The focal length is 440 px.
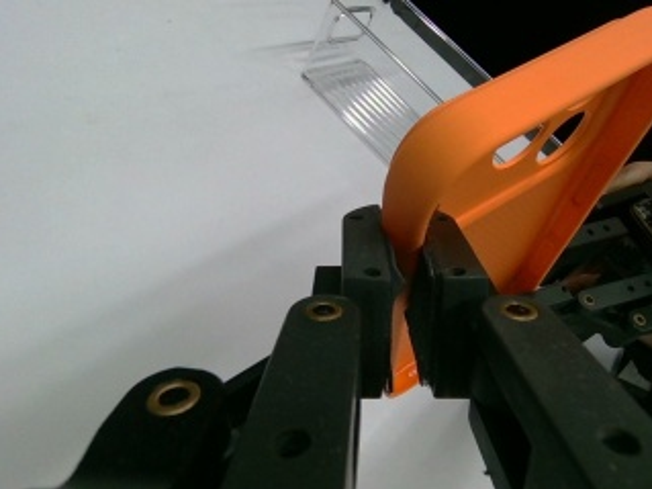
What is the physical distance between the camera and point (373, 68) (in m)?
0.448

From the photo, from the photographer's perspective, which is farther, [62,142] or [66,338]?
[62,142]

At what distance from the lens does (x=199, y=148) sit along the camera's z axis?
0.296 meters

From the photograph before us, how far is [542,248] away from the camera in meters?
0.177

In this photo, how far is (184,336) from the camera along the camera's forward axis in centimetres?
22.1

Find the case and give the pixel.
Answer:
(505, 174)

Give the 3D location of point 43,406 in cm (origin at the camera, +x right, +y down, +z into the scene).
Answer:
(-11.1, 6.4, 18.4)

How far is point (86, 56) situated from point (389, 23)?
0.369 meters

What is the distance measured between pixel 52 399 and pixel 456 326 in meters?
0.177

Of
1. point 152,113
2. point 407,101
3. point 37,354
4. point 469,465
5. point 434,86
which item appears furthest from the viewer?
point 434,86

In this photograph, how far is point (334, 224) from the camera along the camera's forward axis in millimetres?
306

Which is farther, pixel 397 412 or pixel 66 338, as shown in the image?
pixel 397 412

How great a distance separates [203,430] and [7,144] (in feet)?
0.829

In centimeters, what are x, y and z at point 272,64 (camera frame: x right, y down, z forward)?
(-4.5, -15.5, 38.6)

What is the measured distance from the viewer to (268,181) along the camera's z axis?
11.97 inches

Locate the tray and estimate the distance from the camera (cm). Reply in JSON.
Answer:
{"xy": [373, 82], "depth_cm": 43.2}

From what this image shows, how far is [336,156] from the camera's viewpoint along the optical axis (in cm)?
34.9

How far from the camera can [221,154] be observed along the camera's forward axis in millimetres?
301

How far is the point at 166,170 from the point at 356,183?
0.446 feet
